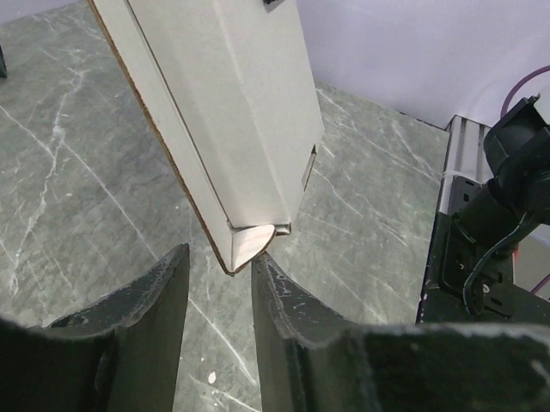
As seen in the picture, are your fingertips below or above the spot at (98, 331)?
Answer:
above
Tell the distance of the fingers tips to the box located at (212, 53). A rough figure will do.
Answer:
0.08 m
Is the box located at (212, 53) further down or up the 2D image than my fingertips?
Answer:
up
